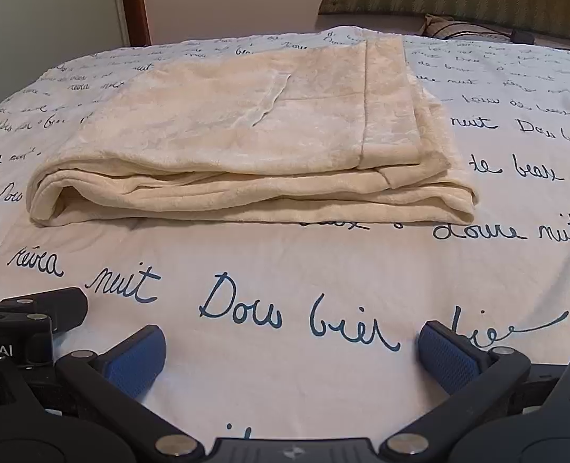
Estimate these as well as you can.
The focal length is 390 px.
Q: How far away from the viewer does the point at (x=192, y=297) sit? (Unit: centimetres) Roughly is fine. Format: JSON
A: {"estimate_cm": 17}
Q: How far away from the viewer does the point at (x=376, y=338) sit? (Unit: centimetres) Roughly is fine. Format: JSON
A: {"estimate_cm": 14}
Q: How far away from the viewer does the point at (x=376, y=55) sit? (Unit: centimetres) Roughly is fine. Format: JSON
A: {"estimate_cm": 28}
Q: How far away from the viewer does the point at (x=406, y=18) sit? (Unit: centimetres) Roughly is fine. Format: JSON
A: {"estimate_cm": 119}
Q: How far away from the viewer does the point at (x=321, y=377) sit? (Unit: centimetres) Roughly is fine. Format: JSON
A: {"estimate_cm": 13}
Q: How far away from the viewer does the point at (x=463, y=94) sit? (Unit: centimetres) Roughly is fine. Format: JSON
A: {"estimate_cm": 33}
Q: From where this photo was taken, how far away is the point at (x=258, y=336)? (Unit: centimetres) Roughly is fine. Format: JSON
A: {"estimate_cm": 15}
